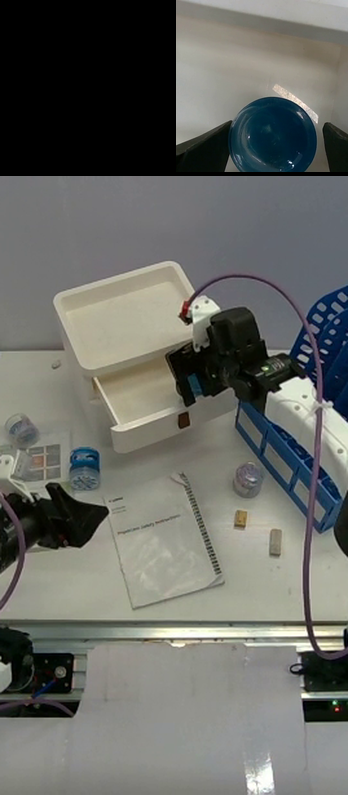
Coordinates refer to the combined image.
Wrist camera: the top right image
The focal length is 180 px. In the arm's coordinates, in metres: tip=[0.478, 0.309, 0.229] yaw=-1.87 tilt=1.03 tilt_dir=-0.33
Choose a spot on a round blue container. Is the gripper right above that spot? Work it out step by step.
Round blue container: pixel (273, 139)
Where the gripper would land: (278, 126)
Offset right in the picture ≈ -0.004 m
Offset up in the picture ≈ -0.011 m
Picture right, in the arm's axes = (cos(yaw), sin(yaw)) = (cos(-1.87), sin(-1.87)) = (-0.295, -0.956)
Picture up, in the arm's axes = (-sin(yaw), cos(yaw)) = (0.956, -0.295)
Move = offset right × picture right + offset up × picture up = -0.004 × (-0.295, -0.956) + (-0.011) × (0.956, -0.295) = (-0.009, 0.007) m
New position = tip + move = (0.478, 0.309) + (-0.009, 0.007) = (0.469, 0.316) m
Distance to move = √((-0.009)² + 0.007²) = 0.011 m
Lined up (within 0.02 m)? 0.011 < 0.02, so yes
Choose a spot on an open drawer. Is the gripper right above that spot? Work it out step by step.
Open drawer: pixel (210, 77)
Where the gripper would land: (278, 126)
Offset right in the picture ≈ -0.075 m
Offset up in the picture ≈ 0.054 m
Picture right, in the arm's axes = (cos(yaw), sin(yaw)) = (cos(-1.87), sin(-1.87)) = (-0.295, -0.956)
Picture up, in the arm's axes = (-sin(yaw), cos(yaw)) = (0.956, -0.295)
Move = offset right × picture right + offset up × picture up = -0.075 × (-0.295, -0.956) + 0.054 × (0.956, -0.295) = (0.074, 0.056) m
New position = tip + move = (0.478, 0.309) + (0.074, 0.056) = (0.552, 0.365) m
Distance to move = √(0.074² + 0.056²) = 0.093 m
Lined up (within 0.02 m)? 0.093 ≥ 0.02, so no
